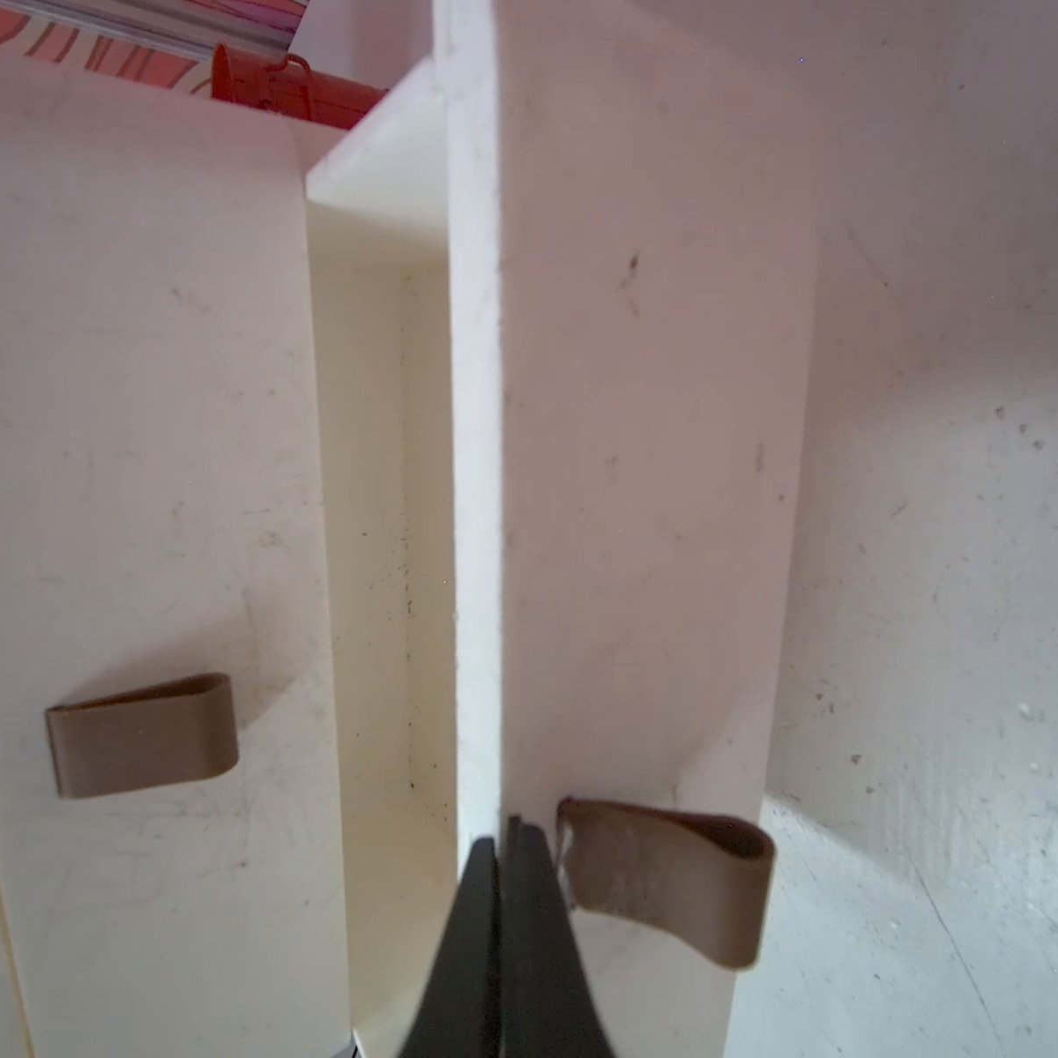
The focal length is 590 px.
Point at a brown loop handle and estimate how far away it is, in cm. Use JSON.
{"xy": [153, 736], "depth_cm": 14.6}
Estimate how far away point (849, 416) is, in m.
0.187
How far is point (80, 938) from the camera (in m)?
0.153
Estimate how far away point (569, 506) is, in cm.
9.2
